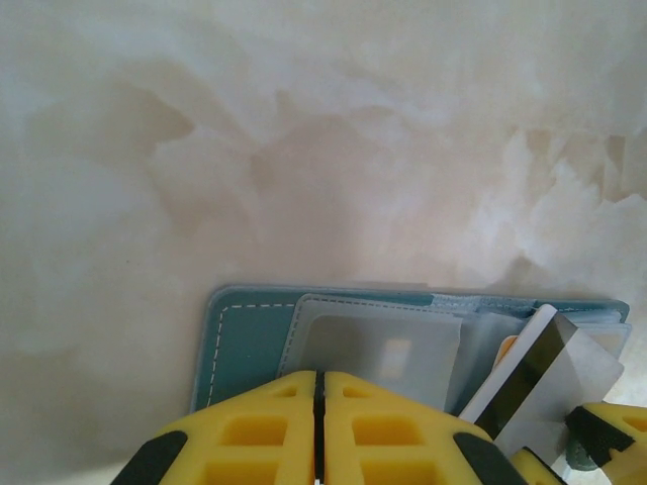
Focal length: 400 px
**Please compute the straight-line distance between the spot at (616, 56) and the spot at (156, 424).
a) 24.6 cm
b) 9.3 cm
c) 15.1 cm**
c

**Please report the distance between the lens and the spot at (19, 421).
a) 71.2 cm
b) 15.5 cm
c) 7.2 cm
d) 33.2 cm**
c

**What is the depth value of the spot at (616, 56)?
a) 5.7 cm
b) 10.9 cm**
b

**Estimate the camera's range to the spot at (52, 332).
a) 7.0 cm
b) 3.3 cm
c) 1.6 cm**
a

